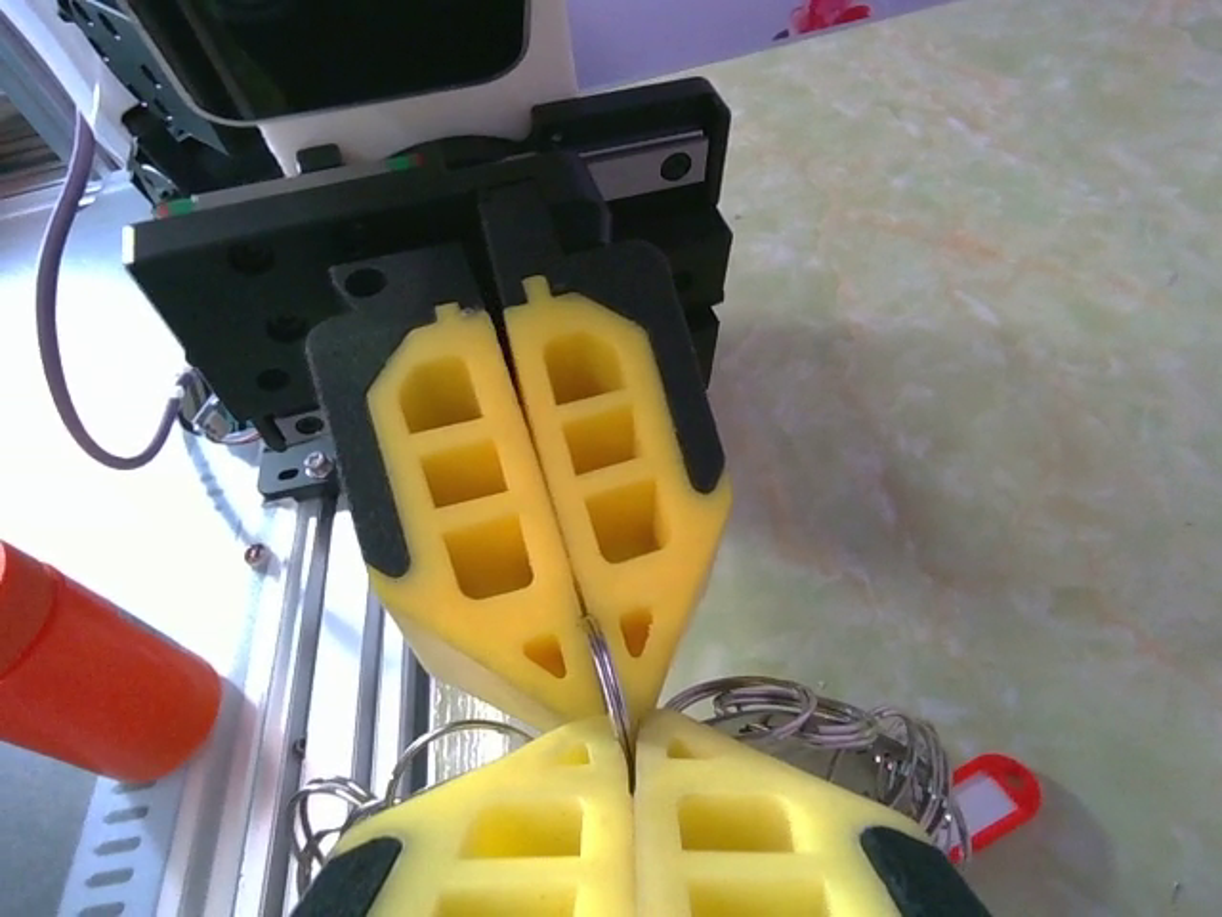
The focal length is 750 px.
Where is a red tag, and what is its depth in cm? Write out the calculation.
Position in the image: (988, 791)
Edge pixels: (963, 811), (1033, 776)
Span in the image = sqrt((1033 - 963)^2 + (811 - 776)^2) = 78 px
Actual span ≈ 2.5 cm
Depth = focal length * actual span / span in the image = 750 * 2.5 / 78 = 24.0 cm
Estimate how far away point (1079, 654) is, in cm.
25.5
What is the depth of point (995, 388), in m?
0.327
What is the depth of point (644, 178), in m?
0.140
